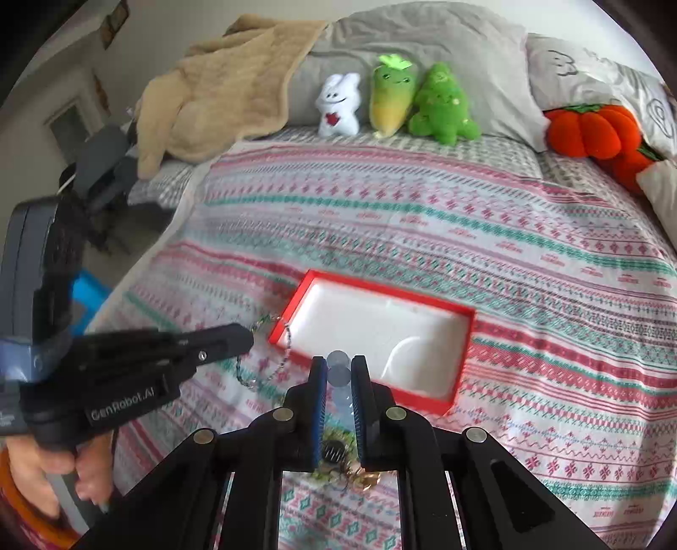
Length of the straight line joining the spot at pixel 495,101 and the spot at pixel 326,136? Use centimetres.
45.4 centimetres

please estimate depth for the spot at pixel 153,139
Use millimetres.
719 millimetres

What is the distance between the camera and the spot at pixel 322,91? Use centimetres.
52.3 centimetres

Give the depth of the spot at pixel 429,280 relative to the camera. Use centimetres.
29.3 centimetres

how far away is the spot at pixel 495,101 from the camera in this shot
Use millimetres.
415 millimetres

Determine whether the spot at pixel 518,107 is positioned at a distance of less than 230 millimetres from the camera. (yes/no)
no

